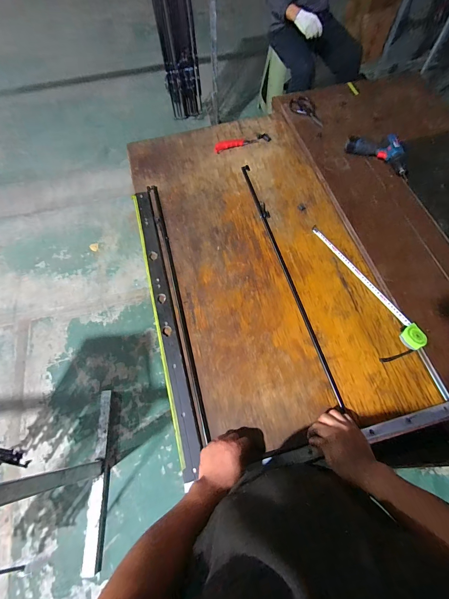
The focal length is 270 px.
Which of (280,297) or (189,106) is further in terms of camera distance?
(189,106)

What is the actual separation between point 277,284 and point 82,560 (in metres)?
1.429

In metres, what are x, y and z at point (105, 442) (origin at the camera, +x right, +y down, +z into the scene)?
(-0.564, 0.677, 1.296)

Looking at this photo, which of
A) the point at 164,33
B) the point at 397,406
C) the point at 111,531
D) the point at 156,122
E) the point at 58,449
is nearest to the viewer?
the point at 397,406

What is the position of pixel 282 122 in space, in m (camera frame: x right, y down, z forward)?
(0.232, -0.704, 1.092)

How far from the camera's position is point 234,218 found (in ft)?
3.001

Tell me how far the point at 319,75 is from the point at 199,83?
3.017 feet

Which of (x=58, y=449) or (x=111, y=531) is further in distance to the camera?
(x=58, y=449)

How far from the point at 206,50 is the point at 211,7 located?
0.663 ft

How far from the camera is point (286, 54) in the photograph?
187.0 cm

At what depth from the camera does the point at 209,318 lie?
0.772 m

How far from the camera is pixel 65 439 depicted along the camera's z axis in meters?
1.339

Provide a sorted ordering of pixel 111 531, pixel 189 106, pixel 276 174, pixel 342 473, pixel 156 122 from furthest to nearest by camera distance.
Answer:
pixel 156 122
pixel 189 106
pixel 111 531
pixel 276 174
pixel 342 473

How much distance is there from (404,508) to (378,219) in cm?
80.9

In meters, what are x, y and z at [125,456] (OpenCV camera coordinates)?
(-0.468, 0.741, 1.299)

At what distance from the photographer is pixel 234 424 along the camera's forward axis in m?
0.656

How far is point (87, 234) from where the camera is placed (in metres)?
1.828

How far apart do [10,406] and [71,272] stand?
0.801 metres

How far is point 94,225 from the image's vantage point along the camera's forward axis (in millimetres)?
1854

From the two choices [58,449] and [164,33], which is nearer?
[58,449]

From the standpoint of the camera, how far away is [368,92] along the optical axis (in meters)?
1.209

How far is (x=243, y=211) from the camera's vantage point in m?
0.922

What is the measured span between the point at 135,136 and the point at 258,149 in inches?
64.61
